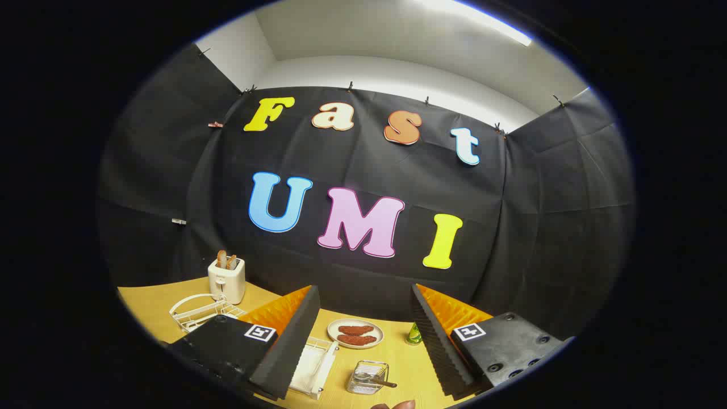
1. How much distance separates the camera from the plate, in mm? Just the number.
502
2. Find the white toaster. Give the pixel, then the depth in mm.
(225, 279), 451mm
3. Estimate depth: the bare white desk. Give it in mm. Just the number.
Bare white desk not visible.
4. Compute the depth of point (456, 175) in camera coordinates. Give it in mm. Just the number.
859
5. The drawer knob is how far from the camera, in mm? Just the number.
Not found.
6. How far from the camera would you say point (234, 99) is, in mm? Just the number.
852
